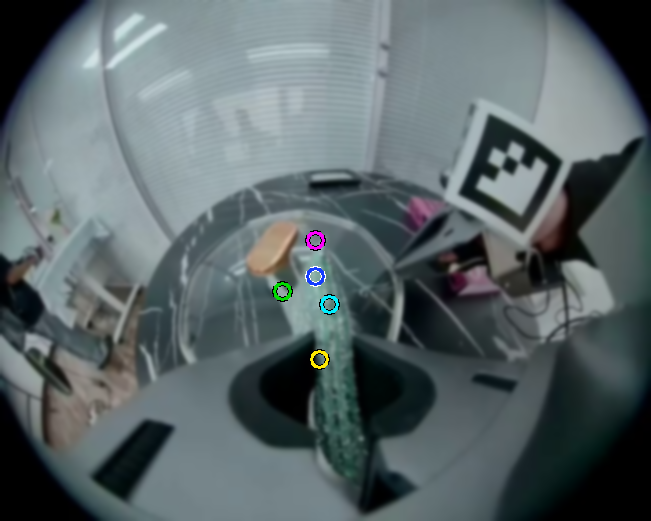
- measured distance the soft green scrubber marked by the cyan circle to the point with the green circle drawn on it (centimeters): 10.3
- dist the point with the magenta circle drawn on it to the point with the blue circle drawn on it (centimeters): 14.7
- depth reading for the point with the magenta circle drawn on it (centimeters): 24.8
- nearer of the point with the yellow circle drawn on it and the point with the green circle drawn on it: point with the yellow circle drawn on it
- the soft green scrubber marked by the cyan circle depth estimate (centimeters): 10.0
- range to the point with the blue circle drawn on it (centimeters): 10.8
